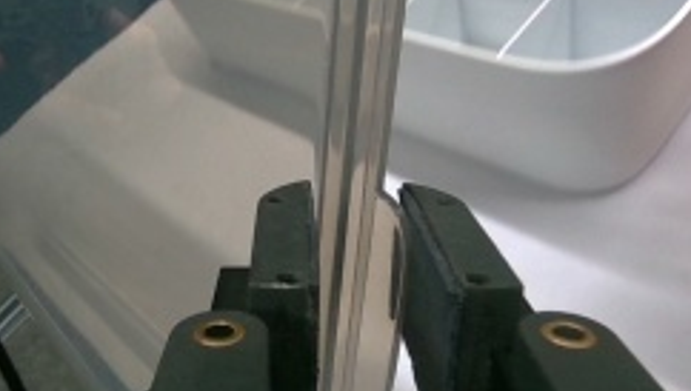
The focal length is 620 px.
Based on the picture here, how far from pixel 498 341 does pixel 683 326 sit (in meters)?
0.179

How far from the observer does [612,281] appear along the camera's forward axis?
0.241 m

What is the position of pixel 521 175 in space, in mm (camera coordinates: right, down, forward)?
(76, -9, 278)

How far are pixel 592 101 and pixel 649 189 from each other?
0.212ft

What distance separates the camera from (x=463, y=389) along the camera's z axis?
0.259 feet

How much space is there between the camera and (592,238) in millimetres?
254

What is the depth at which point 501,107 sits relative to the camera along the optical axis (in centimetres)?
24.4

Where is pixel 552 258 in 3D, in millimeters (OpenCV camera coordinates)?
(82, 25, 254)

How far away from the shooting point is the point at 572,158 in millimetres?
248

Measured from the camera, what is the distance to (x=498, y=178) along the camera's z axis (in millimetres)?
284

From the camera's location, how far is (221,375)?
62 millimetres

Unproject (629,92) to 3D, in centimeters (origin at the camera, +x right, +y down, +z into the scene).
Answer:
(9.6, -3.5, 21.7)

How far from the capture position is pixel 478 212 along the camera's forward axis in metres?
0.279

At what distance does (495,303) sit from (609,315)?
0.178 meters

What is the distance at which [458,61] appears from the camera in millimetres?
237

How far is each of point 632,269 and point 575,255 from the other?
0.81 inches
